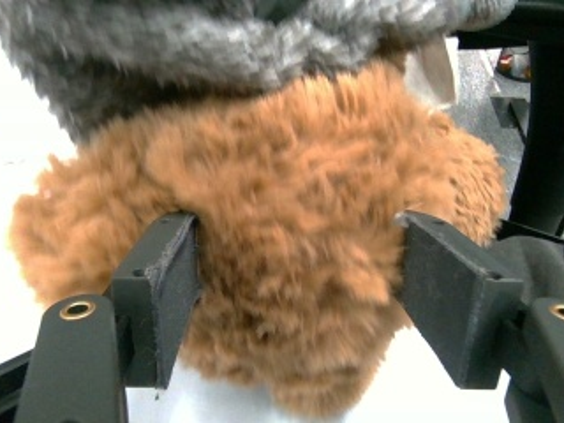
The grey cloth located at (224, 44) lies at roughly 9.9 cm from the camera.
The photo places the point at (226, 386) at a depth of 16.0 cm.
Depth comparison of the point at (22, 171) and the point at (497, 358): the farther is the point at (22, 171).
The depth at the point at (549, 44) is 31.4 cm.
From the lens, the point at (342, 51) is about 10.8 cm away.
distance from the point at (226, 386) to the grey cloth located at (224, 44) is roughly 13.2 cm
Of the two, the point at (122, 103) and the point at (4, 312), the one nearest the camera is the point at (122, 103).
